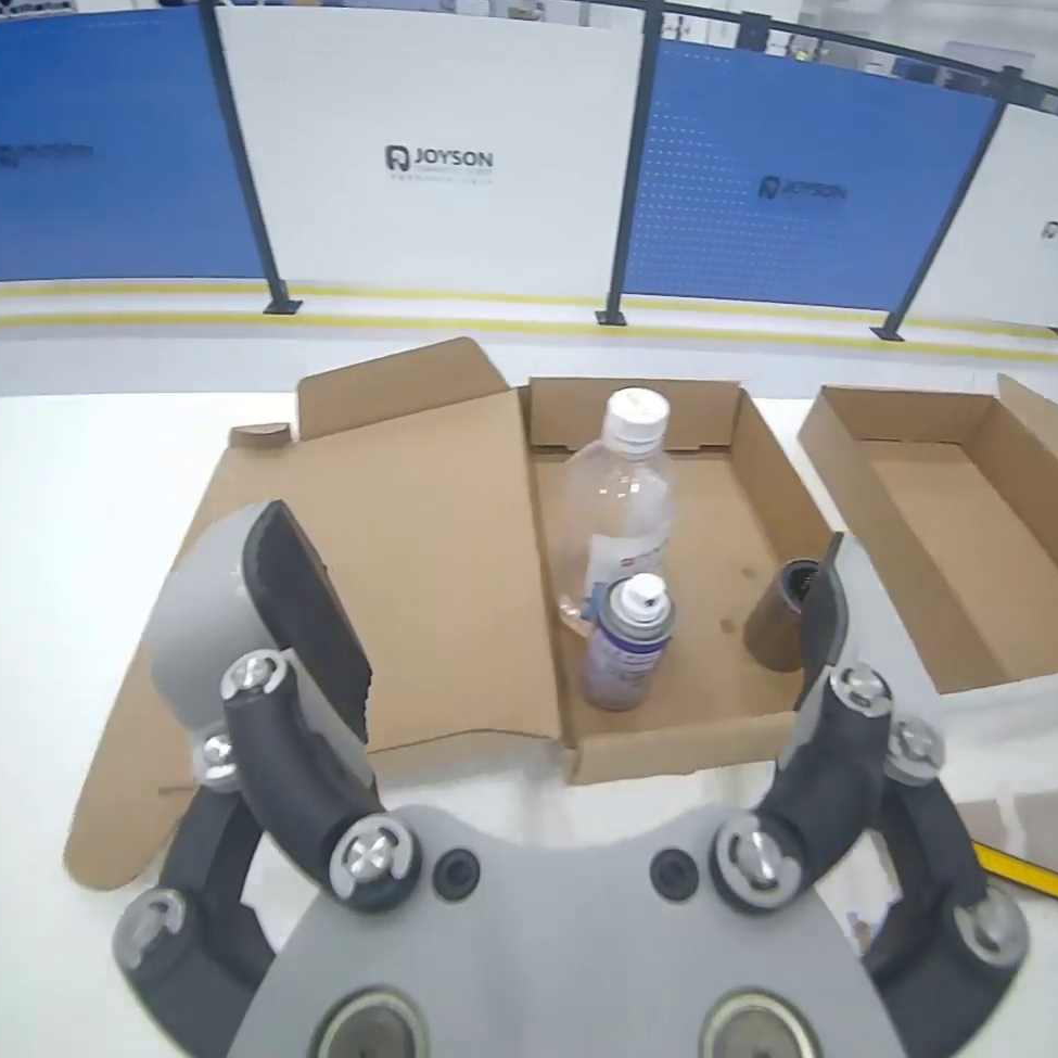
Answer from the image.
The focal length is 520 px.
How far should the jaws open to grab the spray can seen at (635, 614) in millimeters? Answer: 40 mm
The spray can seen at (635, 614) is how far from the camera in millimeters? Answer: 268 mm
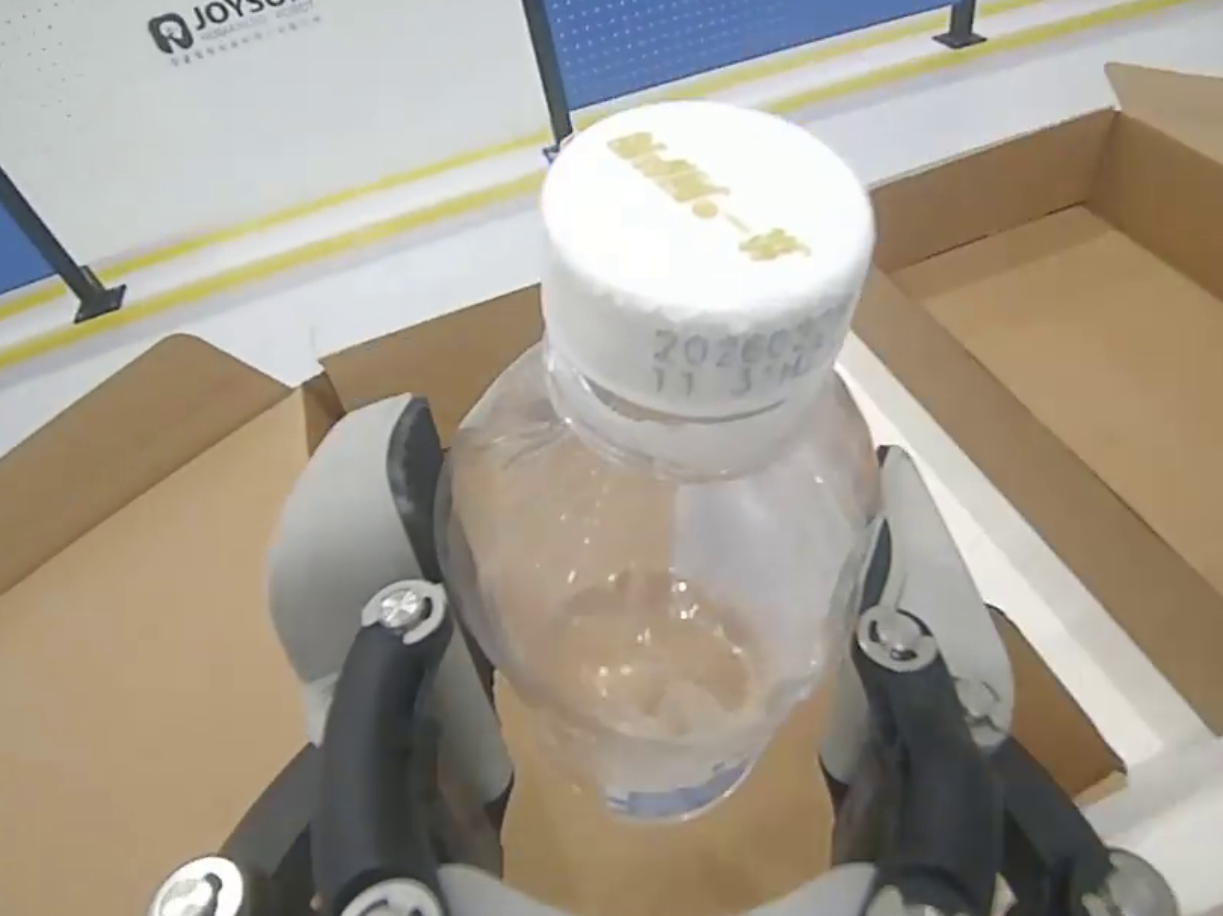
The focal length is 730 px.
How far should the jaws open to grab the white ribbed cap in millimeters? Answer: 33 mm
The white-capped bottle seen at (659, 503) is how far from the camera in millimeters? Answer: 95 mm
